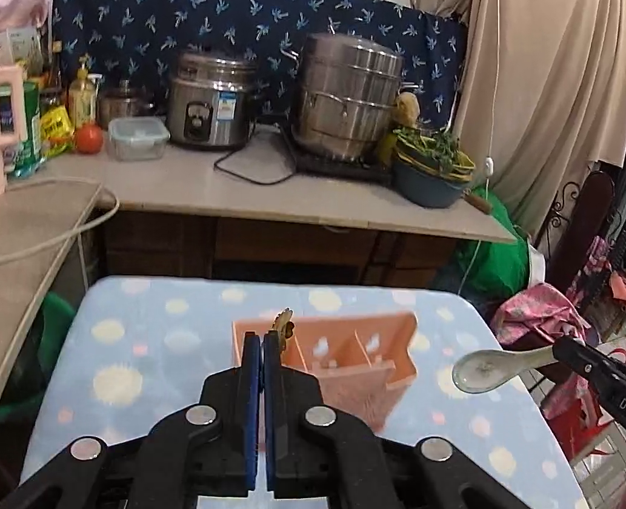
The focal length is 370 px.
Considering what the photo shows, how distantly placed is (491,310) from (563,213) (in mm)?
613

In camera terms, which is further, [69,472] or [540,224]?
[540,224]

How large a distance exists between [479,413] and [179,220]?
29.02 inches

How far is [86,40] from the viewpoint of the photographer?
2.989ft

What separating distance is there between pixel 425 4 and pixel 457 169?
2.482 feet

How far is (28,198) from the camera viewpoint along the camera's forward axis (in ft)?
1.753

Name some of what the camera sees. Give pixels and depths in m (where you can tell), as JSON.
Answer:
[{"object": "pink divided utensil holder", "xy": [340, 361]}, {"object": "white ceramic spoon", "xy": [488, 367]}, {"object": "table", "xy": [152, 367], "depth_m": 0.415}, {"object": "counter", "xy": [303, 197], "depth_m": 0.842}, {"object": "rice cooker", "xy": [206, 106], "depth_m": 0.869}]

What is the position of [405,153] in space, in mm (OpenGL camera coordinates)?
(246, 260, -935)

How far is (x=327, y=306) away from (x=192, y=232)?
1.438ft

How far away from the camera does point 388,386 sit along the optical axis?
34.4cm

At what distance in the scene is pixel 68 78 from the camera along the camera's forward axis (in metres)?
0.831

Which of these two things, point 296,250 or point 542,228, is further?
point 542,228

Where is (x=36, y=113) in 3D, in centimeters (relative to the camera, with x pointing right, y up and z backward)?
(-59.5, 31.1, -60.5)

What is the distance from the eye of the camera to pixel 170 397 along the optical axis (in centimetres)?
38.8

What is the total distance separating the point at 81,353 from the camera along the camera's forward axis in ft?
1.303

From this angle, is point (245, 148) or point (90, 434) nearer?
point (90, 434)

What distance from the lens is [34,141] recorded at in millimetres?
632

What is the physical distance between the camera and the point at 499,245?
1.101m
